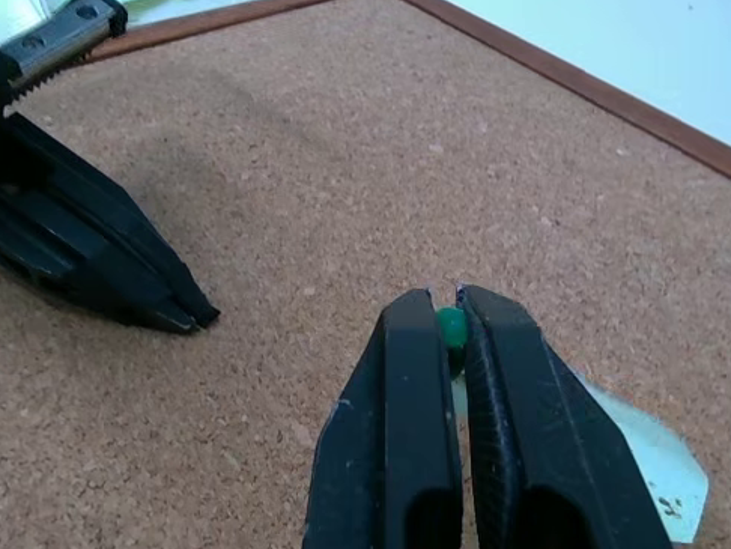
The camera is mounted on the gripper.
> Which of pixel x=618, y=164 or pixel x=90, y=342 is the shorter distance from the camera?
Pixel x=90, y=342, by the look of it.
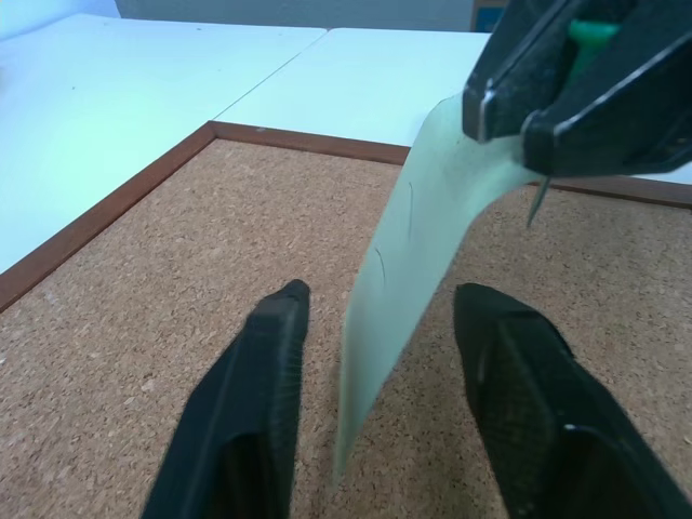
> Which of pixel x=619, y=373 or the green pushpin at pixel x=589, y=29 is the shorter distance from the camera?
The green pushpin at pixel x=589, y=29, by the look of it.
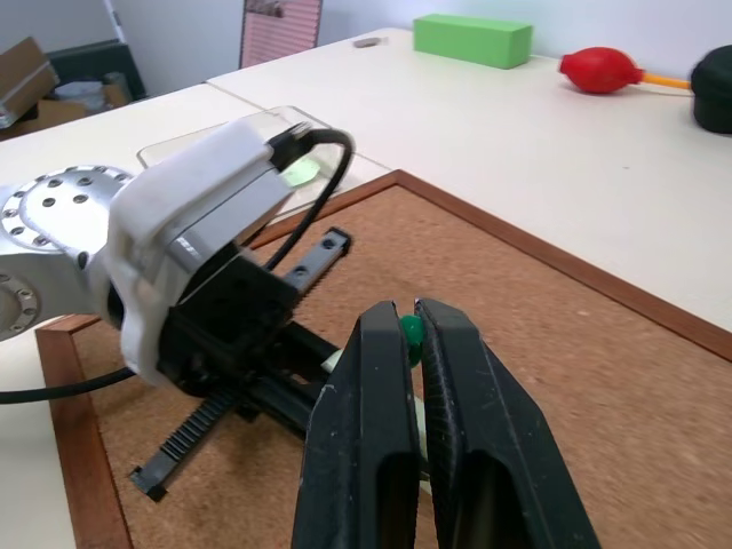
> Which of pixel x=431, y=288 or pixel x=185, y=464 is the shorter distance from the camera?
Pixel x=185, y=464, by the look of it.
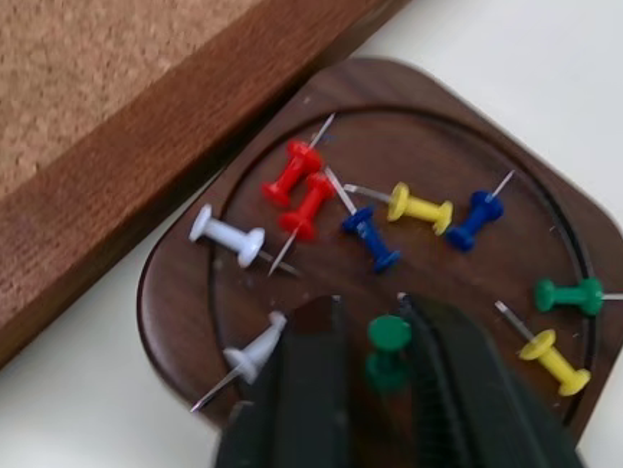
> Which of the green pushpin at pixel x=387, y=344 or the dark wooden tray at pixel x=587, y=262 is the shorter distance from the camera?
The green pushpin, by the look of it.
